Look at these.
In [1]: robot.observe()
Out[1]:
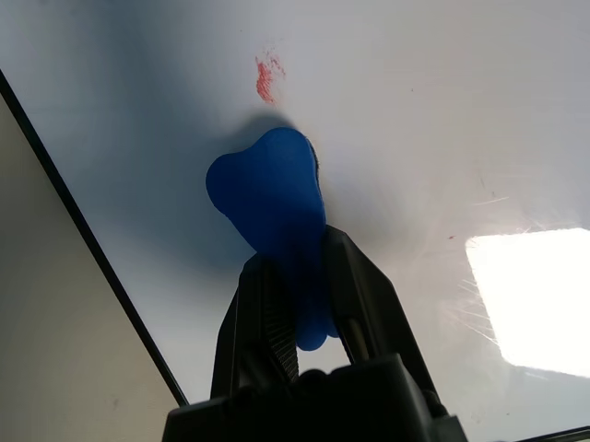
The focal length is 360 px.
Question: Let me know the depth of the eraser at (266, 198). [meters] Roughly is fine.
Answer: 0.12 m

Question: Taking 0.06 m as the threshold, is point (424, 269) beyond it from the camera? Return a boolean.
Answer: true

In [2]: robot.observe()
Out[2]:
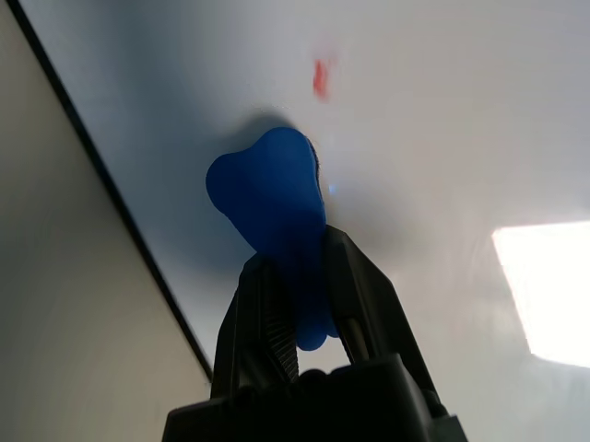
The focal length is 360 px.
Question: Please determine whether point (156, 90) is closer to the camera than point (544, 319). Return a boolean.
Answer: true

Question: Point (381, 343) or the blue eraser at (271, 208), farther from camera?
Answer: the blue eraser at (271, 208)

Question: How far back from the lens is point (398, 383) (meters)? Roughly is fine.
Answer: 0.06 m

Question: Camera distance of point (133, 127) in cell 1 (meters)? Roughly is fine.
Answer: 0.13 m

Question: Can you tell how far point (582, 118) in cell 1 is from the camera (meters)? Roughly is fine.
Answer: 0.12 m

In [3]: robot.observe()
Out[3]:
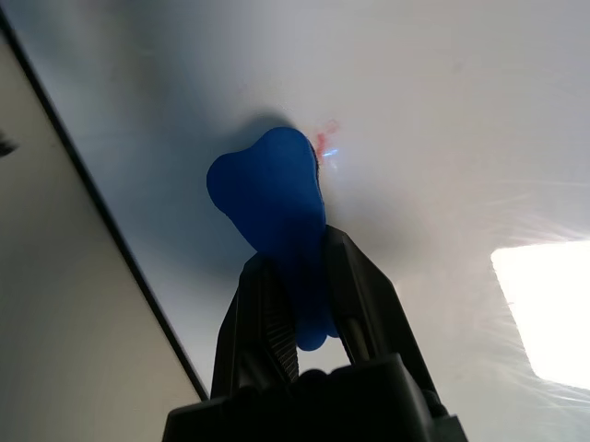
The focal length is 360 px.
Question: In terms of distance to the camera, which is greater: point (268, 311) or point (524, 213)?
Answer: point (524, 213)

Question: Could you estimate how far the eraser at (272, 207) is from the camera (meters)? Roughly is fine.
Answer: 0.12 m

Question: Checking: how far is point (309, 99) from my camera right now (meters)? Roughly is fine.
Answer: 0.13 m

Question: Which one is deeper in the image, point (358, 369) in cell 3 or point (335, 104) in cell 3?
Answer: point (335, 104) in cell 3

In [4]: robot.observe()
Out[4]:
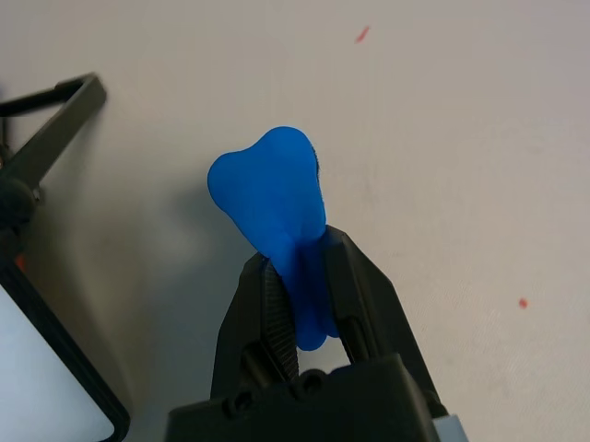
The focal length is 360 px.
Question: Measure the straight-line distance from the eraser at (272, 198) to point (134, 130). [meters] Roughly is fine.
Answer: 0.11 m

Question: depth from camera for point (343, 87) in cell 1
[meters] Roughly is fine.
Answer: 0.12 m

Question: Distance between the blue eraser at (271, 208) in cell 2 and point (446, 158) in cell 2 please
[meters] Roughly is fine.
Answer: 0.07 m

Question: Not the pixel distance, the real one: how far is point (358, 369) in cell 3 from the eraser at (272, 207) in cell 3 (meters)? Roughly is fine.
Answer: 0.07 m

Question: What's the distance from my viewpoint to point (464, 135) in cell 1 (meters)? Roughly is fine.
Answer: 0.13 m

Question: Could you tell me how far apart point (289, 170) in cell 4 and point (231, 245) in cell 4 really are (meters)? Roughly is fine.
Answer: 0.07 m

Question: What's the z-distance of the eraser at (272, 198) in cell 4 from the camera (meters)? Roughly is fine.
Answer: 0.11 m

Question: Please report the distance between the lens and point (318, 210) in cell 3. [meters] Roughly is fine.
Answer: 0.12 m

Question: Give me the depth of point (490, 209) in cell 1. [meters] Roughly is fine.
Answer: 0.14 m

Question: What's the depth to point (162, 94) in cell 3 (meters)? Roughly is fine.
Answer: 0.13 m

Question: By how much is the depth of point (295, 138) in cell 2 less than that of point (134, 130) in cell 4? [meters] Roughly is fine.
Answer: 0.07 m

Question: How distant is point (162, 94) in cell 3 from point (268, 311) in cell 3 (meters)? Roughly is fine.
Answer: 0.09 m

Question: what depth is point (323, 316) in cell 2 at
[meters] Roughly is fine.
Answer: 0.13 m

